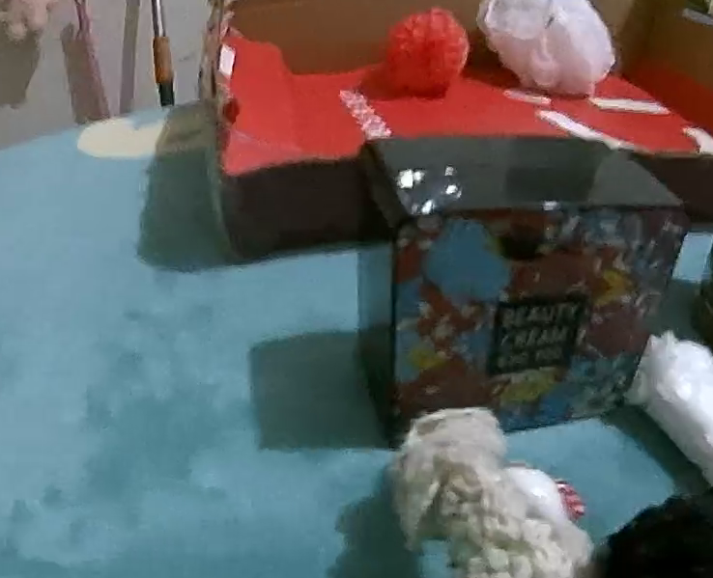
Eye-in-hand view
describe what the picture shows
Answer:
A glossy patterned box stands on a teal surface with a cream knitted-looking item in front of it and an open red-lined box behind holding a red ball and a white puffy bundle.
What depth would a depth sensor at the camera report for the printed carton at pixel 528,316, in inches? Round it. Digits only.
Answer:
5
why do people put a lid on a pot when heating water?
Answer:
A lid keeps the heat in, so the water boils faster.
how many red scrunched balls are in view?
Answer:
There is one red scrunched ball.
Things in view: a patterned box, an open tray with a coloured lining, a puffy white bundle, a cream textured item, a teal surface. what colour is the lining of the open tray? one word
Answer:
Red
